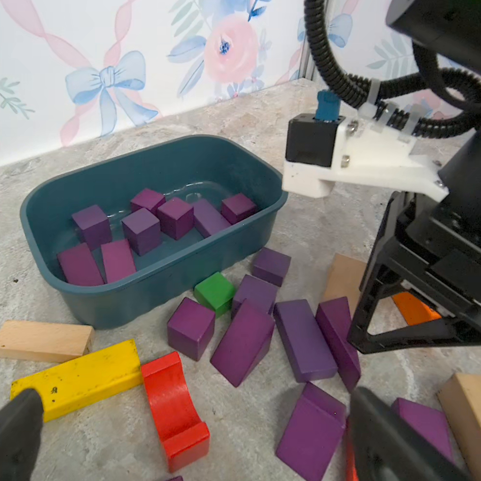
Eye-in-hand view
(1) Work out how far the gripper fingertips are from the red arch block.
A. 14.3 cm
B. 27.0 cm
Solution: A
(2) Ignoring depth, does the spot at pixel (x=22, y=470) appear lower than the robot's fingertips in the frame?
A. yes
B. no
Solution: A
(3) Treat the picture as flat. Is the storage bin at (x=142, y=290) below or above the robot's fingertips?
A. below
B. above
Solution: B
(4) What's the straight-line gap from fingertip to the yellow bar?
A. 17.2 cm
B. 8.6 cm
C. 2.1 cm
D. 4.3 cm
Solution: A
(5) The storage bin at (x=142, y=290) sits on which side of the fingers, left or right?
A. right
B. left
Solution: B
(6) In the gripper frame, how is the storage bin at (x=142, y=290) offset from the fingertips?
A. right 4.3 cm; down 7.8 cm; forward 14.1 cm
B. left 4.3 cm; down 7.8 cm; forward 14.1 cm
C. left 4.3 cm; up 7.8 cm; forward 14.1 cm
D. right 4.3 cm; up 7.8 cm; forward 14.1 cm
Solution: B
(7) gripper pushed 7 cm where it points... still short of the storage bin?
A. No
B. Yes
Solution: B
